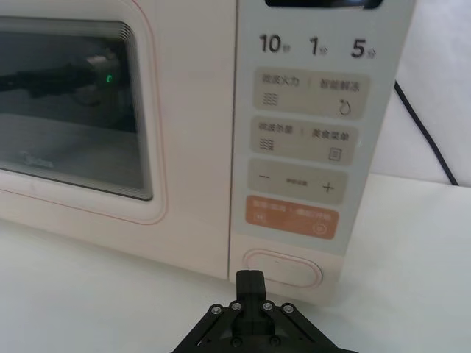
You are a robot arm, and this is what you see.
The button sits 21cm from the camera.
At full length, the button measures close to 6cm.
